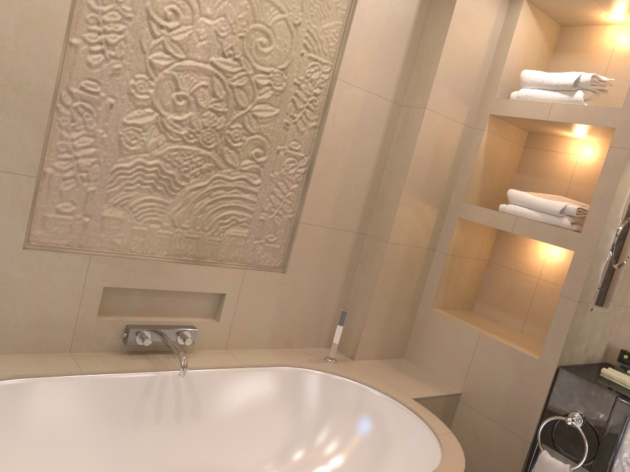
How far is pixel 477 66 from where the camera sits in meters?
2.63

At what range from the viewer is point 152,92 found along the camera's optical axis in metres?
1.90

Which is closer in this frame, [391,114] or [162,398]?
[162,398]

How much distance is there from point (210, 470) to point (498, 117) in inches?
81.2

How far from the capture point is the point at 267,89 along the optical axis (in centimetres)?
217

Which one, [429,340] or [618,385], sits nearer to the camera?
[618,385]

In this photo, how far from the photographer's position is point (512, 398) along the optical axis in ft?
7.88

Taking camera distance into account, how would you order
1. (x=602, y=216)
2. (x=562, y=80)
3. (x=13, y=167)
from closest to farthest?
(x=13, y=167) → (x=602, y=216) → (x=562, y=80)

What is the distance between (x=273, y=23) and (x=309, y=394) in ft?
5.09

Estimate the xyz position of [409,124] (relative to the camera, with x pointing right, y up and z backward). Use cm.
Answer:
(44, 52, -255)

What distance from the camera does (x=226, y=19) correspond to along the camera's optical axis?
199 centimetres

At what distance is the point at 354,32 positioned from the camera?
2.32m

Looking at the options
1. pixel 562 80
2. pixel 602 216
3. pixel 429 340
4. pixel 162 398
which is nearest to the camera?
pixel 162 398

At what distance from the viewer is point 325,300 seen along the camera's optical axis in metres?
2.64

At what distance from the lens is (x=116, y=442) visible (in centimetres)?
187

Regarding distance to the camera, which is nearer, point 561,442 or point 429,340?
point 561,442

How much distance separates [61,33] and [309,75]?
38.1 inches

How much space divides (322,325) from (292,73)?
1.19 meters

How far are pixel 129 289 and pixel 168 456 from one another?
0.63 metres

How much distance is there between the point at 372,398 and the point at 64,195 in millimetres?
1481

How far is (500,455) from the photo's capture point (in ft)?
7.92

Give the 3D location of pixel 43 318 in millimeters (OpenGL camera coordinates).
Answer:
(-920, -278, -1849)

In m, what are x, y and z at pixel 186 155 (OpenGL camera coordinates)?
(-0.48, 0.30, -2.04)
